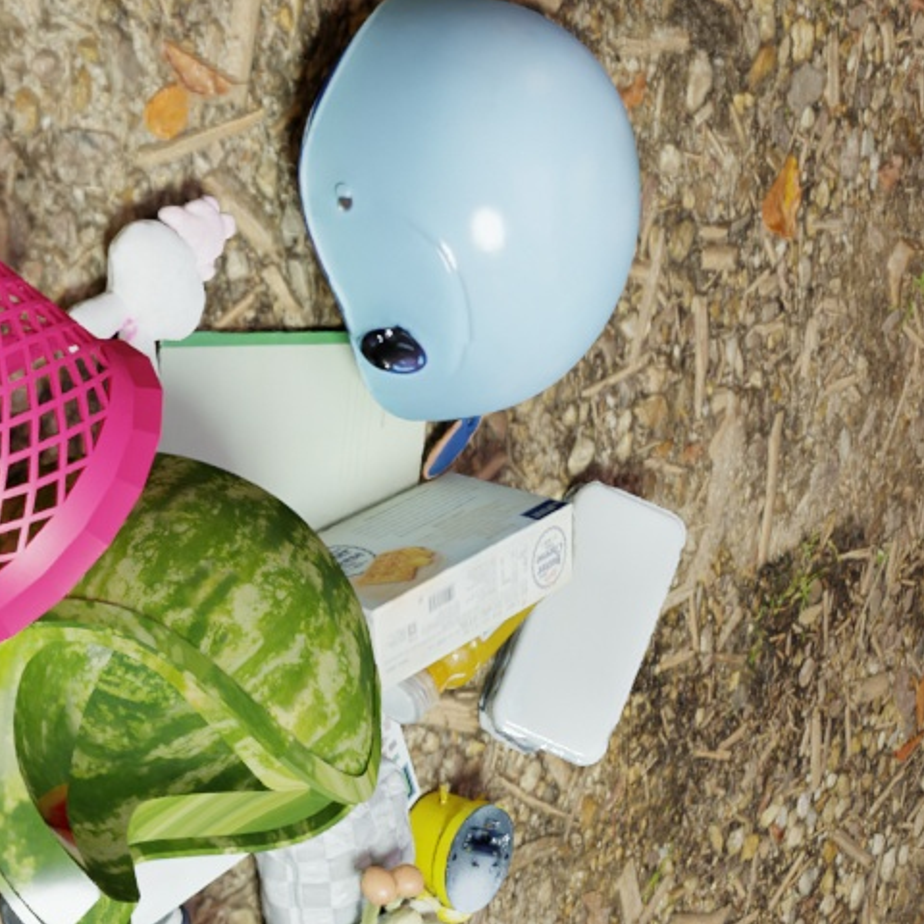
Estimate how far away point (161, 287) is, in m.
0.938
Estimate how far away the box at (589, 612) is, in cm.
134.7
